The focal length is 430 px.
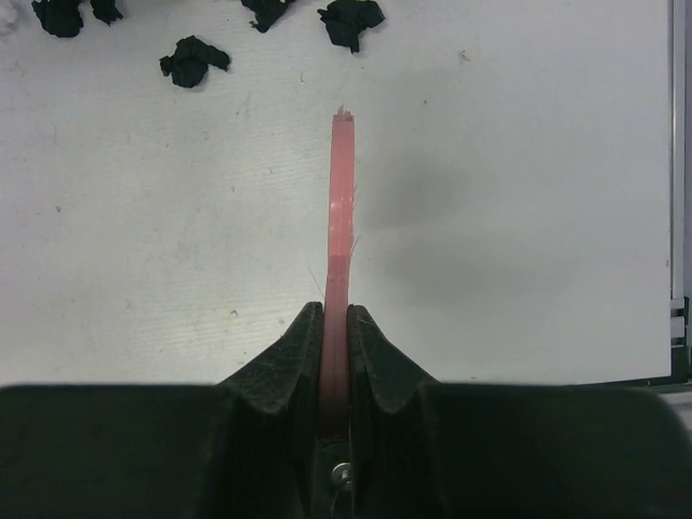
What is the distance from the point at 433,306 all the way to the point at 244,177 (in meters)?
0.212

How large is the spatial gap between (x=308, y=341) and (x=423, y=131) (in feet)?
1.052

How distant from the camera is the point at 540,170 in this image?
1.271 ft

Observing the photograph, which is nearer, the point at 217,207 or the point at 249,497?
the point at 249,497

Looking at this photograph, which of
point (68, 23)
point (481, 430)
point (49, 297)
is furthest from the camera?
point (49, 297)

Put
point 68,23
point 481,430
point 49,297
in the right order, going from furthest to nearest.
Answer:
point 49,297 > point 68,23 > point 481,430

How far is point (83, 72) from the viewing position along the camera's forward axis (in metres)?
0.377

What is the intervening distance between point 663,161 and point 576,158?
80 millimetres

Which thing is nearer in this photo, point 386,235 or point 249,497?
point 249,497

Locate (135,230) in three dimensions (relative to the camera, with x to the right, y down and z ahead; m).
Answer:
(-0.194, -0.025, 0.395)

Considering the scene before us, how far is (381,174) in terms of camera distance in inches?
15.28

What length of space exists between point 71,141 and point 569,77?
0.453 meters

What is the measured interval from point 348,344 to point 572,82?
14.95 inches

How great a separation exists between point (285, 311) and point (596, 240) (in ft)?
0.982

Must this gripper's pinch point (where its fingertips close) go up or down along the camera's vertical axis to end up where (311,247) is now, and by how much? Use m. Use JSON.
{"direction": "up", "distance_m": 0.029}

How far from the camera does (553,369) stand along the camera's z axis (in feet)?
1.351

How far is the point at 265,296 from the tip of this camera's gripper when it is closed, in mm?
264

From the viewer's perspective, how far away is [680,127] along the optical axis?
0.385 metres

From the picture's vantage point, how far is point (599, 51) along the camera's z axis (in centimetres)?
37.4

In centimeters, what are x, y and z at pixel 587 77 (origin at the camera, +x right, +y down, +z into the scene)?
(21.8, -16.2, 37.7)

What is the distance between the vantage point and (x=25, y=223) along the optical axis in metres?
0.395

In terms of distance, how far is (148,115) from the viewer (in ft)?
1.252

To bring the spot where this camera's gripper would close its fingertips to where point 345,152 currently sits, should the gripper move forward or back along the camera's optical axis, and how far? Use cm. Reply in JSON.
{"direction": "forward", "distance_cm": 2.7}

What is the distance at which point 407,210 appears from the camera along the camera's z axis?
39.2cm

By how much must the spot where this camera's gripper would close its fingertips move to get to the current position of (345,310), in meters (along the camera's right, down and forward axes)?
(0.003, -0.002, -0.016)

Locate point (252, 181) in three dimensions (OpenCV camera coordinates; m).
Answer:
(-0.083, -0.070, 0.389)
